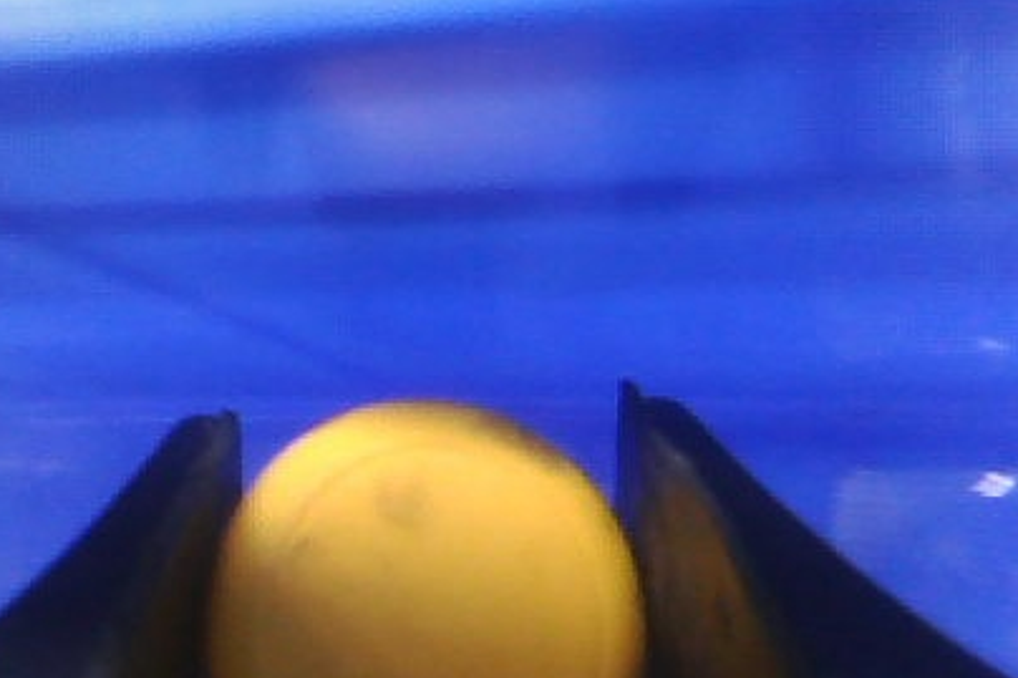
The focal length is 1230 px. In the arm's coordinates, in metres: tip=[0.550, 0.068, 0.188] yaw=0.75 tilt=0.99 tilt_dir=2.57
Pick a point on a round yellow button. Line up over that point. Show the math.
Round yellow button: at (432, 623)
Going straight down, the gripper lands at: (431, 502)
Error right in the image ~ 0.010 m
Error up in the image ~ -0.017 m
Image right, in the arm's axes = (cos(yaw), sin(yaw)) = (cos(0.75), sin(0.75)) = (0.732, 0.682)
Image up, in the arm's axes = (-sin(yaw), cos(yaw)) = (-0.682, 0.732)
Move = error right * image right + error up * image up = 0.010 * (0.732, 0.682) + (-0.017) * (-0.682, 0.732) = (0.019, -0.006) m
Target = tip + move = (0.550, 0.068) + (0.019, -0.006) = (0.569, 0.062) m
Length of the move = sqrt(0.019**2 + (-0.006)**2) = 0.01992 m
Lined up before the move (within 0.02 m)? 0.01992 < 0.02, so yes
